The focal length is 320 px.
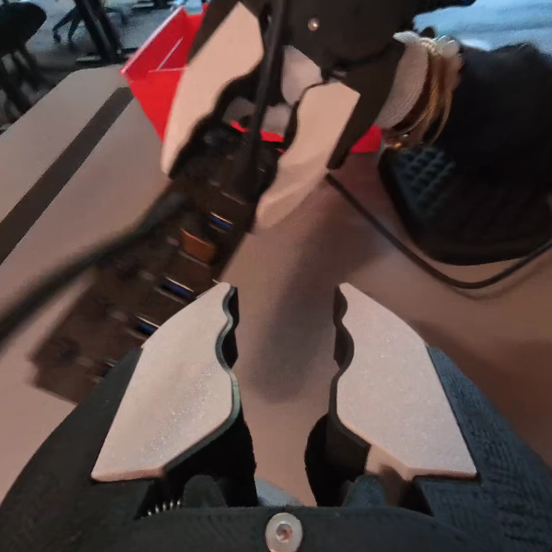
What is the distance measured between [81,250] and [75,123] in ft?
1.021

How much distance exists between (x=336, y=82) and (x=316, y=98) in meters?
0.020

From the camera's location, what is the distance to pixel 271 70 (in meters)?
0.158

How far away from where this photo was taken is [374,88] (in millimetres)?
181

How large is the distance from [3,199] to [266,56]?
0.445m

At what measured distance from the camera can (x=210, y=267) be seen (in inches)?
6.32

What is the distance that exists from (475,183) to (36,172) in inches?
21.45

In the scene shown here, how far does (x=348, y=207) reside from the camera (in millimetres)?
343

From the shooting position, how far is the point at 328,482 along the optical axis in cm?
18.4

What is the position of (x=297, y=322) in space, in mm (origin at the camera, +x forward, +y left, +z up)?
(263, -18, -40)

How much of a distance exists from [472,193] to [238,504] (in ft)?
1.052

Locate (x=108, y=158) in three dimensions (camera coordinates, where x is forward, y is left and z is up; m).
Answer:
(0.473, 0.228, 0.155)

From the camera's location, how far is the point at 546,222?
0.274 meters

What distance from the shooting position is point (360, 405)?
0.071 metres

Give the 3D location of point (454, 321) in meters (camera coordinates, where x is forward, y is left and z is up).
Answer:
(0.243, -0.139, -0.037)

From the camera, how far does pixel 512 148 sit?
29.3cm

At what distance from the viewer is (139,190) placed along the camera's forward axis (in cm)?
41.3
